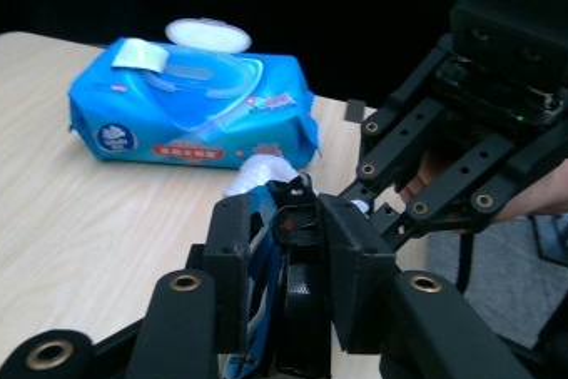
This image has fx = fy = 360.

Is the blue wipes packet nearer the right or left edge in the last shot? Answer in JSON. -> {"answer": "left"}
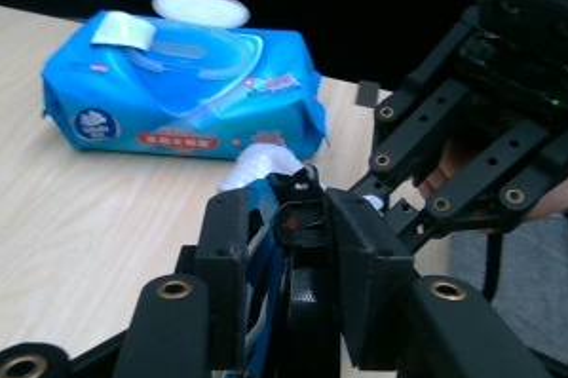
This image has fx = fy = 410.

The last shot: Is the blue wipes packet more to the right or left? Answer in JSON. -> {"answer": "left"}
